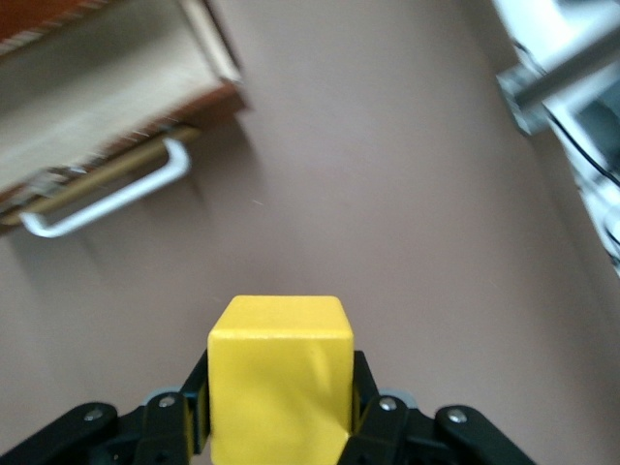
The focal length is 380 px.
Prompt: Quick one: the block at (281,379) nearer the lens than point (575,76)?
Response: yes

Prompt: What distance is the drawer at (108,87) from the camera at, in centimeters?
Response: I'd estimate 39 cm.

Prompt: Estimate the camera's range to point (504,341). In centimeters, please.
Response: Estimated at 52 cm.

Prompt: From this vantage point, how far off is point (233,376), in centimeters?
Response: The depth is 13 cm.

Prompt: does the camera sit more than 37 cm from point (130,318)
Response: yes

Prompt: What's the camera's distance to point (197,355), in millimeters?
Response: The camera is 518 mm from point (197,355).

